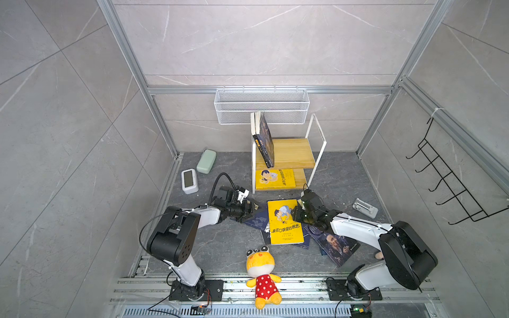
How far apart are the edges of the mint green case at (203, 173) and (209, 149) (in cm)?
18.0
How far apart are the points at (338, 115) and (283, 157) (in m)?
0.432
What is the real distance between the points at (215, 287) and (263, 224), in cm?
31.7
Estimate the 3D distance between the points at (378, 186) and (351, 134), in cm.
34.1
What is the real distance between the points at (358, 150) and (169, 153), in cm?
122.1
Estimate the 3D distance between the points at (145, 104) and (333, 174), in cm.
107.8
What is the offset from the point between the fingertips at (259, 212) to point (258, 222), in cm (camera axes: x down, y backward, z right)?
5.3, -1.5, -0.6
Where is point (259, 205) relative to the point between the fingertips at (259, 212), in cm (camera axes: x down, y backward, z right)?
-3.9, 4.3, -0.1
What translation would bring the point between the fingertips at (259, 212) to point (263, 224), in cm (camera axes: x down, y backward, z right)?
5.6, -0.2, 2.0
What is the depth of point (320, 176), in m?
1.118
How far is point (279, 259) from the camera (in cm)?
82.9
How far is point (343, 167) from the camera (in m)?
1.167
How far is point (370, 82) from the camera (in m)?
0.931
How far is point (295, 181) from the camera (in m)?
1.035
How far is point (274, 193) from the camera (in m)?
1.039
